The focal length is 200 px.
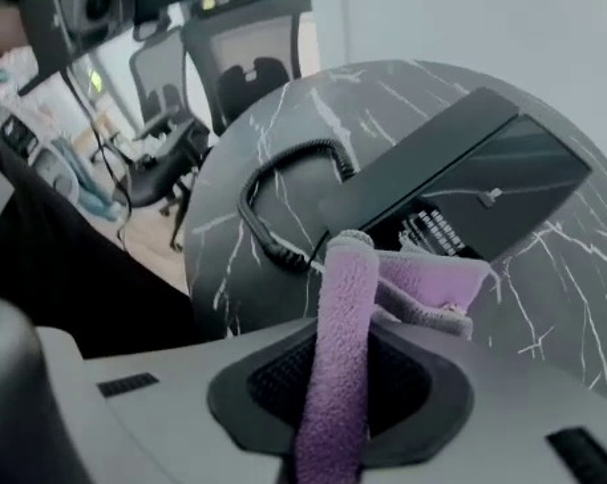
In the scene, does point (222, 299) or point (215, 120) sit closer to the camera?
point (222, 299)

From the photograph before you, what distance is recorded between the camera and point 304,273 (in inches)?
7.17

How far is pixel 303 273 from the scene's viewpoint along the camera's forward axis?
182mm

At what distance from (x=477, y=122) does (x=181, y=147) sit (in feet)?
2.762

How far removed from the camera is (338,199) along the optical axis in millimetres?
166

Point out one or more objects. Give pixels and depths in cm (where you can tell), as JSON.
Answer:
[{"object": "round black marble table", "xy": [577, 268]}, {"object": "purple cloth", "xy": [338, 374], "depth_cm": 8.3}, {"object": "black desk phone", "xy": [457, 191], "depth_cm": 10.9}]

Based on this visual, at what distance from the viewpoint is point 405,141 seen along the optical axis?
0.139 metres

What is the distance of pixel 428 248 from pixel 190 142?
869 mm

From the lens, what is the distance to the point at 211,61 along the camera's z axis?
2.130ft

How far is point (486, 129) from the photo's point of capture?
0.098 metres

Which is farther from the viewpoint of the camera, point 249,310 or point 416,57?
point 416,57

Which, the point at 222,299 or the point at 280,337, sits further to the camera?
the point at 222,299

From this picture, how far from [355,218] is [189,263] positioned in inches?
7.37

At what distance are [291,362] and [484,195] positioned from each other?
0.489 ft

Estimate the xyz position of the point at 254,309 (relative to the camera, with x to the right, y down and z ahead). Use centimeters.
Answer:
(-4.4, 6.0, 17.9)

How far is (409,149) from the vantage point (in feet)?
0.445

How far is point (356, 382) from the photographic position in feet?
0.266

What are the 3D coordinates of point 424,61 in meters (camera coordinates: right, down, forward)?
(0.323, -0.515, 0.370)
